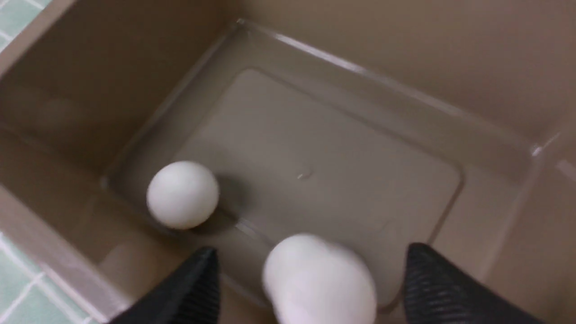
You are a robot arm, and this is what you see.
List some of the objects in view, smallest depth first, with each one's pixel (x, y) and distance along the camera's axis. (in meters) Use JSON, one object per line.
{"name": "white ball", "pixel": [308, 279], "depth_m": 0.191}
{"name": "white ball", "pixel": [182, 195], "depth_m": 0.226}

